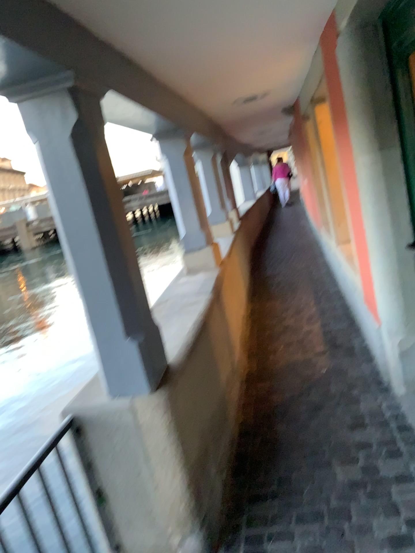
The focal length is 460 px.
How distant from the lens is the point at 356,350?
324 centimetres

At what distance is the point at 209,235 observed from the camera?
3785mm

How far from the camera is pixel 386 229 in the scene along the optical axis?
8.13ft

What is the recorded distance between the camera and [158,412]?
1733 millimetres

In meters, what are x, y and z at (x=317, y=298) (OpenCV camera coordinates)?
(1.07, 0.27, 4.45)

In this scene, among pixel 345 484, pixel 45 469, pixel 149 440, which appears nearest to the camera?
pixel 45 469

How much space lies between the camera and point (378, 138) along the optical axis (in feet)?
7.54

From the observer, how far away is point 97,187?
1.60 meters

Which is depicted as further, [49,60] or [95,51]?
[95,51]

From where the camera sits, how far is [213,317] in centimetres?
256

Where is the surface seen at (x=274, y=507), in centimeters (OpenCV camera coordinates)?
(29, 102, 200)

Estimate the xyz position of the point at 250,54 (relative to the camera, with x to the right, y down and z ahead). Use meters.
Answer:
(0.29, -1.39, 2.97)

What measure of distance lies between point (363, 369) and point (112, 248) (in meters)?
2.00

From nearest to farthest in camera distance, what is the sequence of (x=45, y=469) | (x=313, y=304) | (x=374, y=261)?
(x=45, y=469) → (x=374, y=261) → (x=313, y=304)

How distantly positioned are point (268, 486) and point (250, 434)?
1.48 ft

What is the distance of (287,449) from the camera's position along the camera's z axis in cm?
235

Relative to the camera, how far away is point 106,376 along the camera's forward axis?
1.79 meters

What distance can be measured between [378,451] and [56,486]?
4.77ft

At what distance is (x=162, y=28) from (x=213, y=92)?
5.52 ft

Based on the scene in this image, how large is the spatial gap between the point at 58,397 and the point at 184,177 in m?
2.32

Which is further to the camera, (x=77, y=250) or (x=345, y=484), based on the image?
(x=345, y=484)

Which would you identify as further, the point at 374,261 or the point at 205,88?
the point at 205,88

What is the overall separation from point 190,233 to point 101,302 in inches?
82.5
